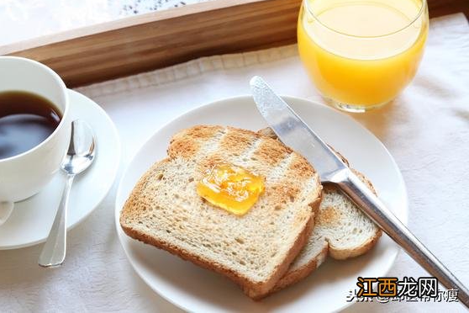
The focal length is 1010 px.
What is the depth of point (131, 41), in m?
0.73
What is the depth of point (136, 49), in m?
0.73
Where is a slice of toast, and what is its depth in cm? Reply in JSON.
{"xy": [218, 227], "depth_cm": 62.1}
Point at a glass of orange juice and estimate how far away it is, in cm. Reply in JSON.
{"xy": [363, 31], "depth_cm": 68.3}
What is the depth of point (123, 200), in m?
0.65
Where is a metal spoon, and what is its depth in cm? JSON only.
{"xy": [71, 168], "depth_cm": 66.2}
